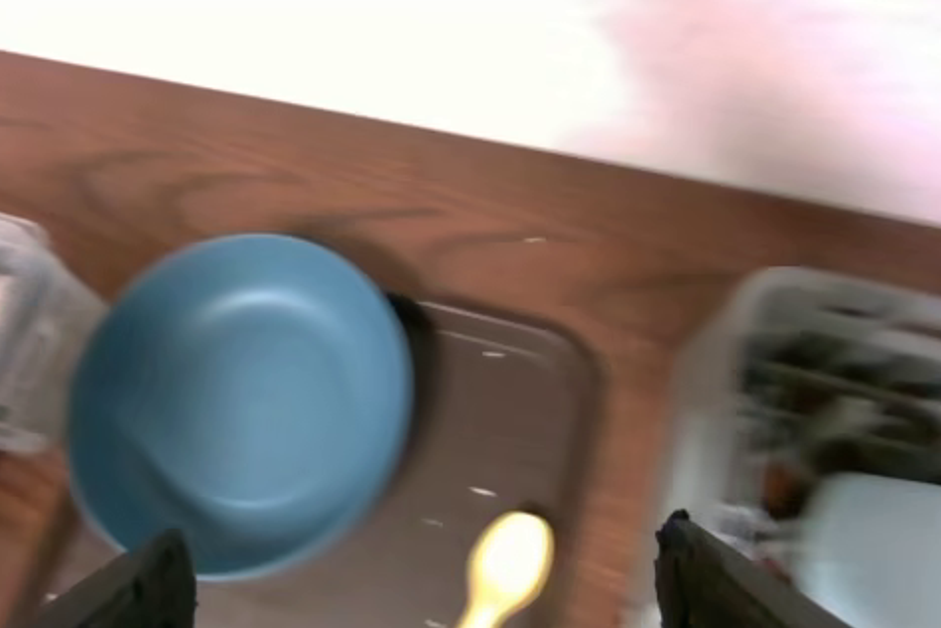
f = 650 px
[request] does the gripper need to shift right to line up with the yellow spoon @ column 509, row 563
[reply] Yes.
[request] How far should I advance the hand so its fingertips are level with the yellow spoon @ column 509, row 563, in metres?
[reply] 0.199 m forward.
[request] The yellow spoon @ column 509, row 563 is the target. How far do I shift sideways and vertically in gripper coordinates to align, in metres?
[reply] 0.051 m right; 0.185 m down.
